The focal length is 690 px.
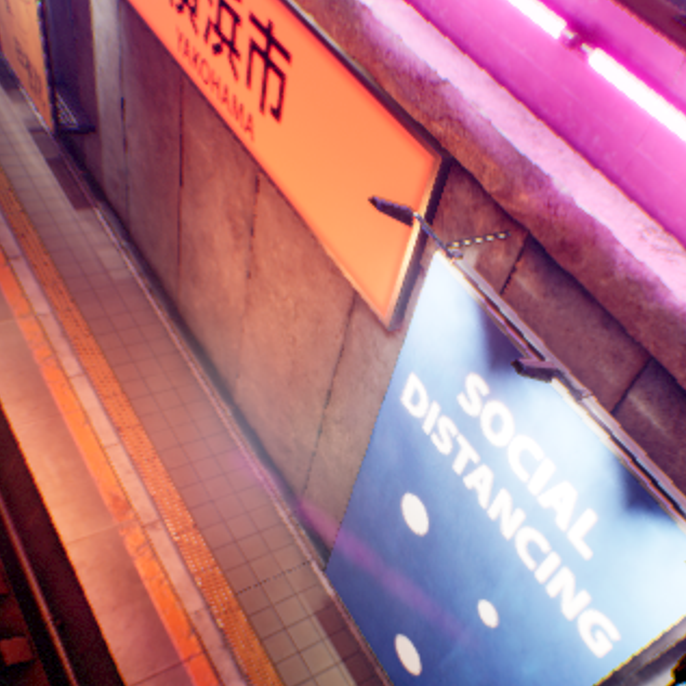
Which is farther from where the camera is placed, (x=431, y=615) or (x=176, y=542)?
(x=176, y=542)

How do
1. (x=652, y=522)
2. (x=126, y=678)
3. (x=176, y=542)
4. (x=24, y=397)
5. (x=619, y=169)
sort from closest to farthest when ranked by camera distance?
(x=652, y=522) → (x=619, y=169) → (x=126, y=678) → (x=176, y=542) → (x=24, y=397)

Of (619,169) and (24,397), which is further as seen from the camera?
(24,397)

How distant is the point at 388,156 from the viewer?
223 inches

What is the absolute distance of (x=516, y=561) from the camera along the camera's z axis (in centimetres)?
449

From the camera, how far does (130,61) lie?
10.5 meters

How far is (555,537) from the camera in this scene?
4.11 metres

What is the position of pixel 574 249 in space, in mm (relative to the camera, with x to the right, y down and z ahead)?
(1400, -540, 4159)

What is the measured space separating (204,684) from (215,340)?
191 inches

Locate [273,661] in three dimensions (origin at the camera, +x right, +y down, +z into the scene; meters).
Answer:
(-0.82, 3.81, 7.92)

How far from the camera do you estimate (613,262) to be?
3.93 meters

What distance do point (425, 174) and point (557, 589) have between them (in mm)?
3120

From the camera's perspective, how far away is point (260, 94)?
723cm

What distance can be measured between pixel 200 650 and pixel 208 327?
15.2ft

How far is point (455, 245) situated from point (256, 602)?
18.8 feet

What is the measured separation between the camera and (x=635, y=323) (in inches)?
152

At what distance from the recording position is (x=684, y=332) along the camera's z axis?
3.60 m

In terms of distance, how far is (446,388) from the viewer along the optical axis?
4.77 meters

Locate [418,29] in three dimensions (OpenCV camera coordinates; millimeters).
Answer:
(581, -2197, 5365)

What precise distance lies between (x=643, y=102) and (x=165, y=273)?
8928 millimetres

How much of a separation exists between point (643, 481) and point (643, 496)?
0.09 meters

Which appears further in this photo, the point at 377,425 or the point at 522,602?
the point at 377,425

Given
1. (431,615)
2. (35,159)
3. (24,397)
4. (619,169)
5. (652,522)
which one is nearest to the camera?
(652,522)
